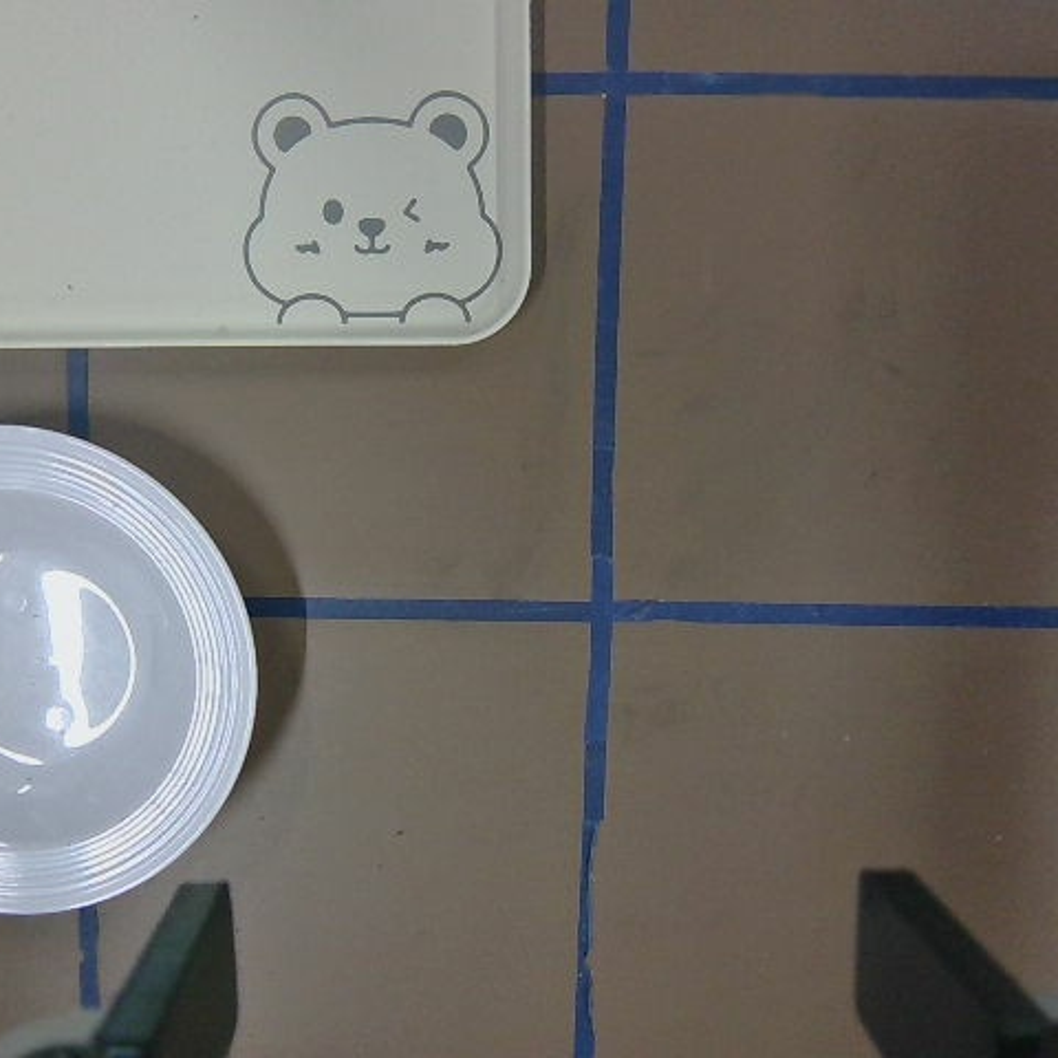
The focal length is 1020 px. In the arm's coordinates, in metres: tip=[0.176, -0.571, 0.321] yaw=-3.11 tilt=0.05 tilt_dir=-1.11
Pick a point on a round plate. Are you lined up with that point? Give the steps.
Round plate: at (9, 671)
Spot straight below the gripper: (506, 620)
Error right in the picture: about -0.236 m
Error up in the picture: about -0.021 m
Picture right, in the arm's axes = (cos(yaw), sin(yaw)) = (cos(-3.11), sin(-3.11)) = (-1.000, -0.032)
Picture up, in the arm's axes = (-sin(yaw), cos(yaw)) = (0.032, -1.000)
Move = error right * picture right + error up * picture up = -0.236 * (-1.000, -0.032) + (-0.021) * (0.032, -1.000) = (0.235, 0.029) m
New position = tip + move = (0.176, -0.571) + (0.235, 0.029) = (0.411, -0.542) m
Length of the move = sqrt(0.235^2 + 0.029^2) = 0.237 m
Lined up (within 0.02 m)? 0.237 >= 0.02, so no
